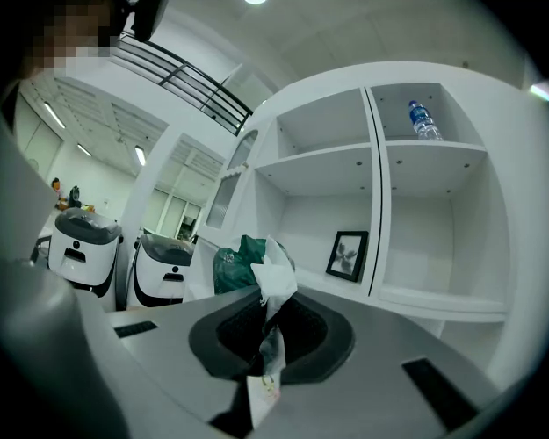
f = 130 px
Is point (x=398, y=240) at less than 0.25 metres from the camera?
No.
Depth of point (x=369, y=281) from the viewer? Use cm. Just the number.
17.7
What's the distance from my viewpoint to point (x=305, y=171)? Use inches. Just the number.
16.3
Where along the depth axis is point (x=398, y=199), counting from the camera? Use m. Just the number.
0.349
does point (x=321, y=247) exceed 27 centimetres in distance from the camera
Yes.
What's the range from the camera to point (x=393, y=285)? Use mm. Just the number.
295
